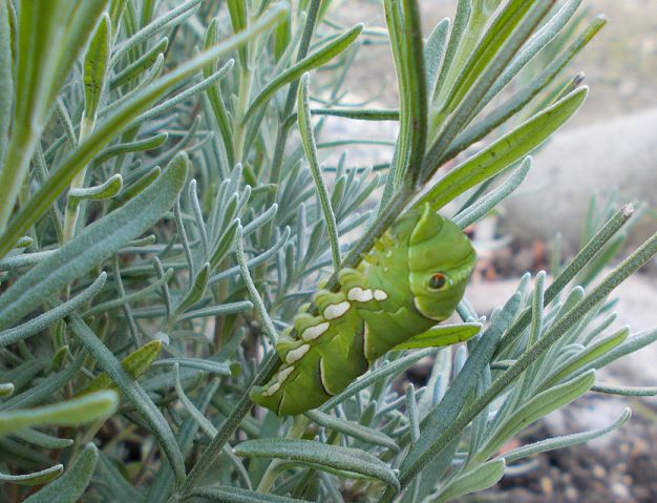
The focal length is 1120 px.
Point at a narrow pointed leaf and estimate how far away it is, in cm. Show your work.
Position in the image: (320, 458)
Opposite edges: (236, 445), (391, 470)
Span in pixels = sqrt((391 - 236)^2 + (470 - 445)^2) = 157 px
Actual span: about 2.3 cm
Depth = focal length * actual span / span in pixels = 1120 * 2.3 / 157 = 16.4 cm
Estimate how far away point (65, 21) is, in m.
0.125
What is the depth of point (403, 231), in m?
0.167
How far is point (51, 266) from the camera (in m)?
0.142
